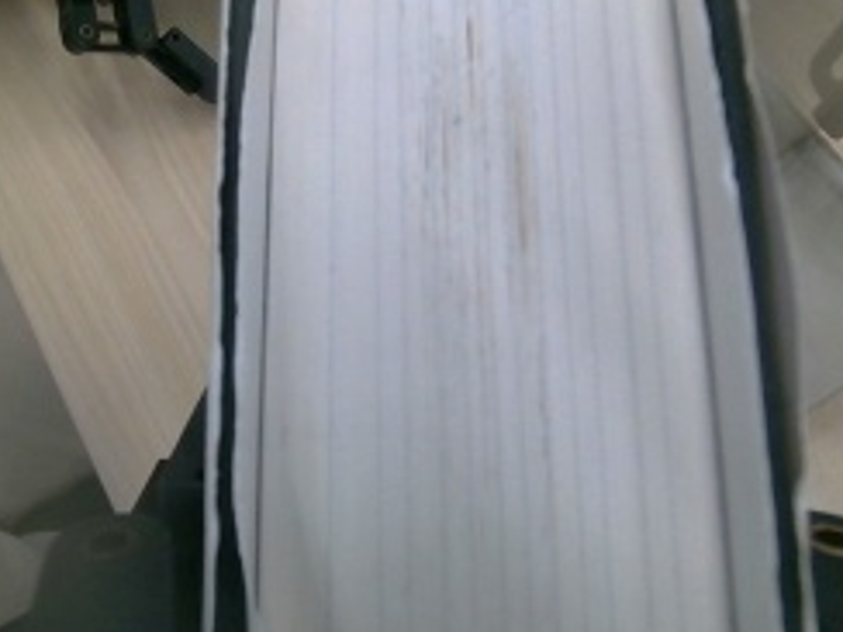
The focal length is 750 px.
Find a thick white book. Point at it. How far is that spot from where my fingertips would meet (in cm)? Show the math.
Where the fingertips would meet: pixel (414, 412), depth ≈ 11.2 cm
Thick white book: pixel (495, 447), depth ≈ 6.5 cm
Ahead = object depth − fingertip depth = 6.5 − 11.2 = -4.7 cm
Right of the fingertips ≈ 0.3 cm
Down from the fingertips ≈ 0.0 cm
Total distance = √(ahead² + right² + down²) = √((-4.7)² + 0.3² + 0.0²) = 4.7 cm
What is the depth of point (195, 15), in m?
0.338
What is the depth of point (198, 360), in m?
0.304
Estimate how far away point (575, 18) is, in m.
0.071
